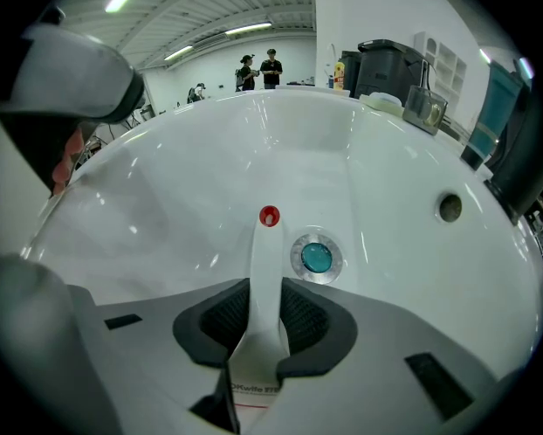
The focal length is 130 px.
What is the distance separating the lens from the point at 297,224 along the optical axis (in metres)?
0.165

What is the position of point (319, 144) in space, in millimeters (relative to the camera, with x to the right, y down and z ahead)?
(100, -148, 240)

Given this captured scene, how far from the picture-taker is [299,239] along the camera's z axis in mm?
154

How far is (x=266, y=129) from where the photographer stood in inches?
9.11

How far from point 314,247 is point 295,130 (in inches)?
8.90

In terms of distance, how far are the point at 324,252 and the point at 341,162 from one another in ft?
0.594

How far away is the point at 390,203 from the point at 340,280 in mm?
100

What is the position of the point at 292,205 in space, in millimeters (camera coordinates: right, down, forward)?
(28, -16, 180)

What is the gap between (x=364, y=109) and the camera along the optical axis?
166 millimetres

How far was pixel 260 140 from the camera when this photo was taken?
0.232m

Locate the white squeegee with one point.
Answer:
(264, 306)

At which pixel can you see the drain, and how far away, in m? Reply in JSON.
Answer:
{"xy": [315, 257], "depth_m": 0.143}

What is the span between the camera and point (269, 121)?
0.224 metres

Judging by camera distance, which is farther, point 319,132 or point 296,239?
point 319,132

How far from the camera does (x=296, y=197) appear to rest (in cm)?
18.6

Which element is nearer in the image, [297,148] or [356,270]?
[356,270]

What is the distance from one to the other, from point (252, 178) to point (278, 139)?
11.3 cm

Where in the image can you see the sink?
(165, 184)

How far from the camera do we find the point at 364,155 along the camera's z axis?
0.172m

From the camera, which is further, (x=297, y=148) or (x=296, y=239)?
(x=297, y=148)
